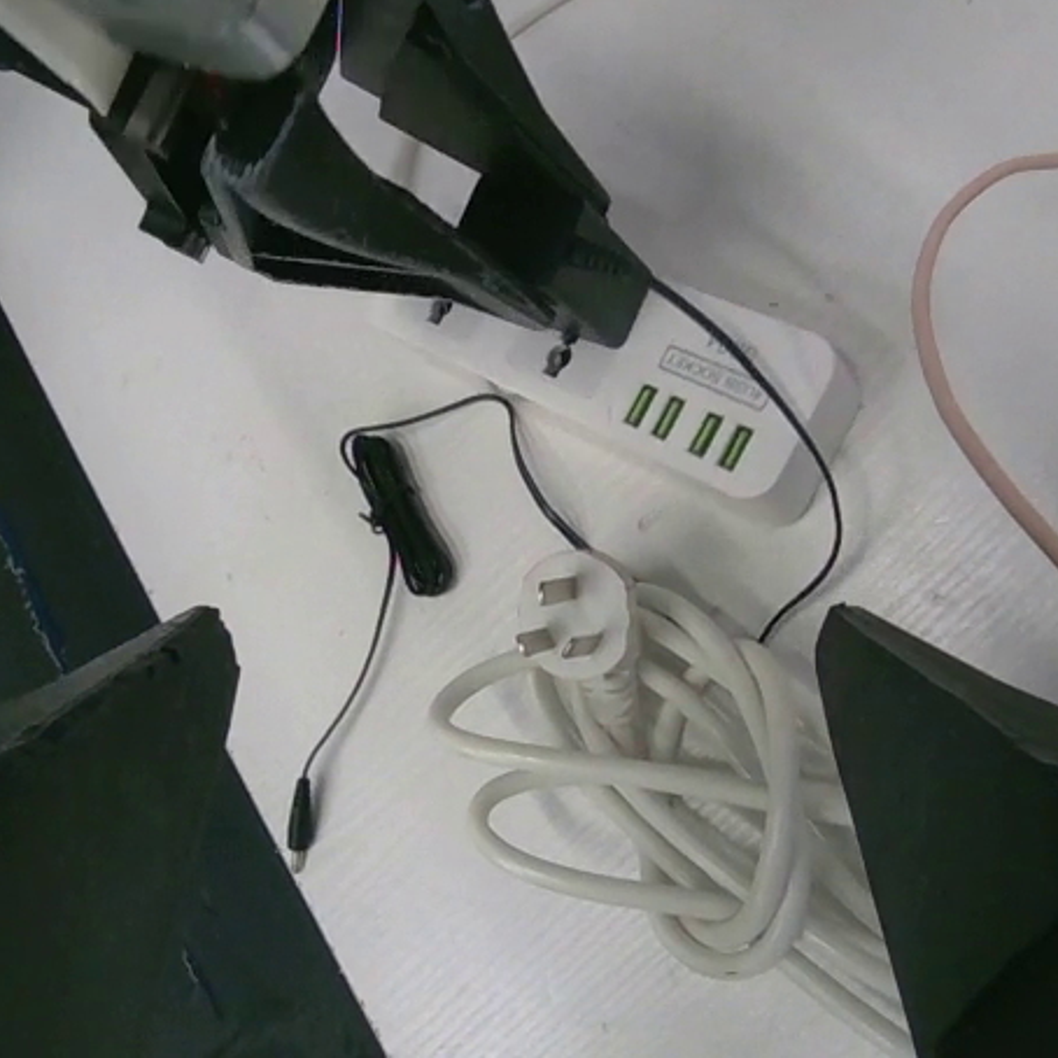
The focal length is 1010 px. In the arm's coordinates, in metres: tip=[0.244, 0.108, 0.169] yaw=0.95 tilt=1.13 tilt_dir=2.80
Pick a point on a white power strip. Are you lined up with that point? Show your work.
White power strip: pixel (662, 399)
Where the gripper would land if lowered straight down: (780, 651)
Offset right in the image ≈ -0.031 m
Offset up in the image ≈ 0.071 m
Image right, in the arm's axes = (cos(yaw), sin(yaw)) = (cos(0.95), sin(0.95)) = (0.582, 0.813)
Image up, in the arm's axes = (-sin(yaw), cos(yaw)) = (-0.813, 0.582)
Move = offset right · image right + offset up · image up = -0.031 · (0.582, 0.813) + 0.071 · (-0.813, 0.582) = (-0.076, 0.016) m
Target = tip + move = (0.244, 0.108) + (-0.076, 0.016) = (0.168, 0.124) m
Length of the move = √((-0.076)² + 0.016²) = 0.078 m
Lined up (within 0.02 m)? 0.078 ≥ 0.02, so no
